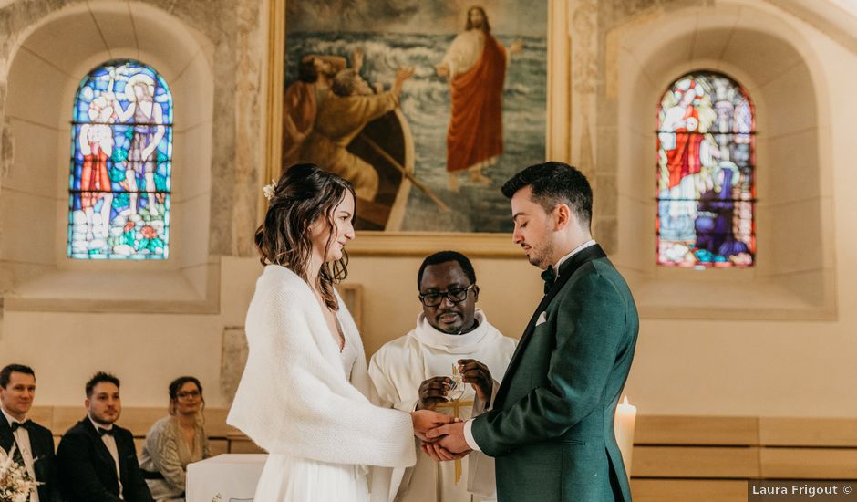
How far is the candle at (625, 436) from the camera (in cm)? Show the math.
Endpoints: (634, 405), (627, 475)
Real size ~ 28.0 cm
Apparent size = sqrt((634 - 627)**2 + (475 - 405)**2) = 70 px
Focal length ~ 940 px
Depth = focal length * real size / apparent size = 940 * 28.0 / 70 = 376.0 cm
